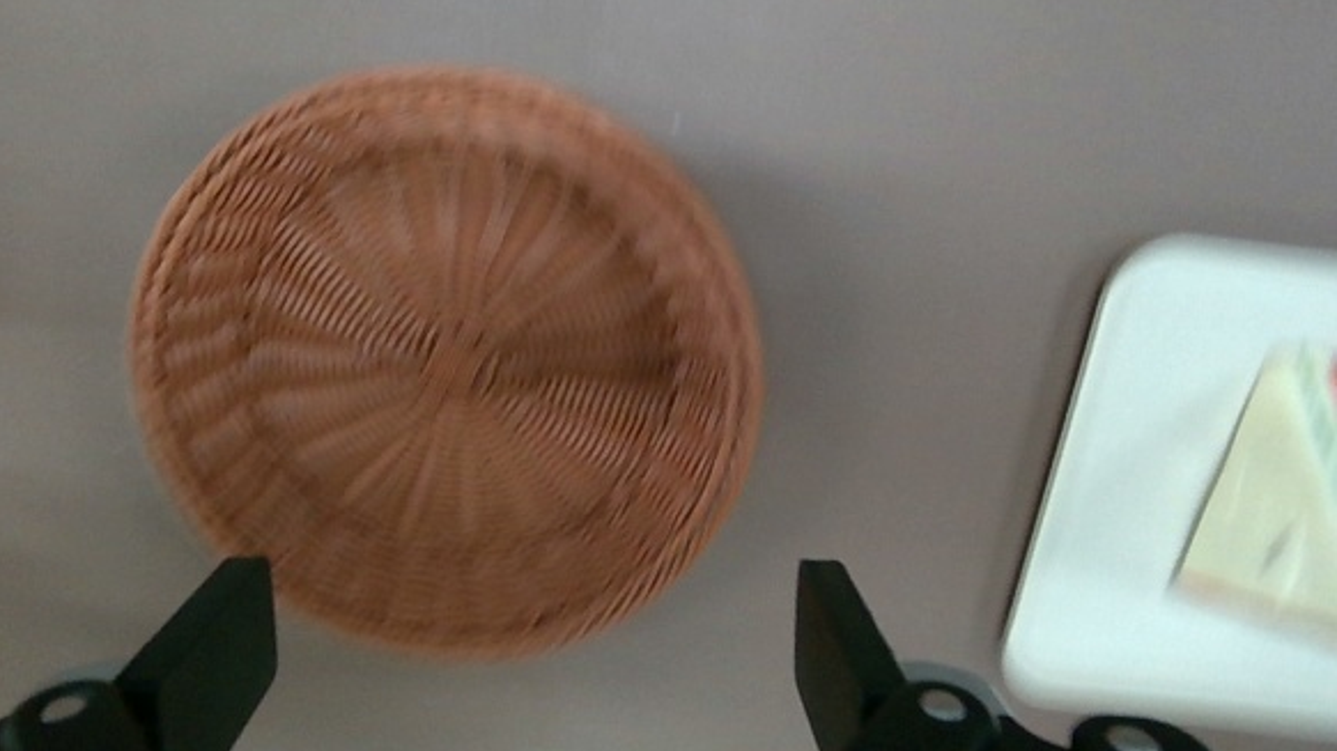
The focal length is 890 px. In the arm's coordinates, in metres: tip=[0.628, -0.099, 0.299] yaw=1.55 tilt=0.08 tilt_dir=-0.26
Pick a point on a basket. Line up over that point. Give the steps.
Basket: at (446, 343)
Going straight down, the gripper lands at: (590, 257)
Gap right in the picture ≈ -0.074 m
Gap up in the picture ≈ -0.045 m
Picture right, in the arm's axes = (cos(yaw), sin(yaw)) = (cos(1.55), sin(1.55)) = (0.021, 1.000)
Picture up, in the arm's axes = (-sin(yaw), cos(yaw)) = (-1.000, 0.021)
Move = gap right × picture right + gap up × picture up = -0.074 × (0.021, 1.000) + (-0.045) × (-1.000, 0.021) = (0.043, -0.075) m
Target = tip + move = (0.628, -0.099) + (0.043, -0.075) = (0.671, -0.174) m
Length of the move = √(0.043² + (-0.075)²) = 0.086 m
Lined up before the move (within 0.02 m)? 0.086 ≥ 0.02, so no
